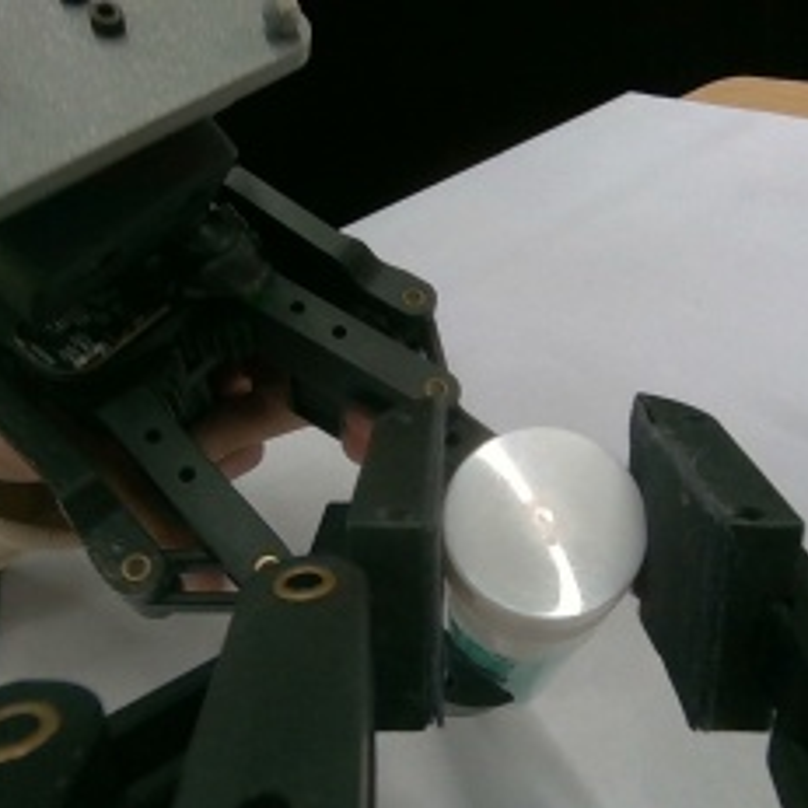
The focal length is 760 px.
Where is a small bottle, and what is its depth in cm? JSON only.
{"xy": [547, 522], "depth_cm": 9.1}
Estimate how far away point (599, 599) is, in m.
0.087
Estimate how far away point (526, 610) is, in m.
0.086
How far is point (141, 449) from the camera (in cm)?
14.0
